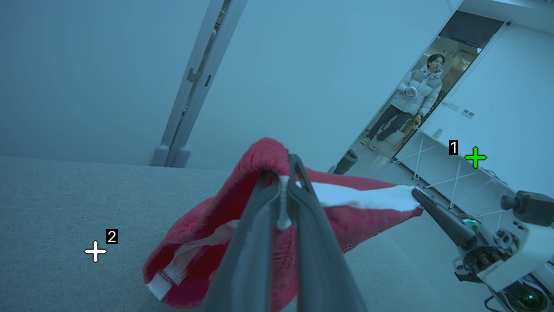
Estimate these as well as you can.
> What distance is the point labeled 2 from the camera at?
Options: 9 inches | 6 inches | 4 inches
9 inches
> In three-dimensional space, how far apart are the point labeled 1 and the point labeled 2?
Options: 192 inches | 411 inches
192 inches
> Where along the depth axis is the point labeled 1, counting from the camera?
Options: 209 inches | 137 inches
137 inches
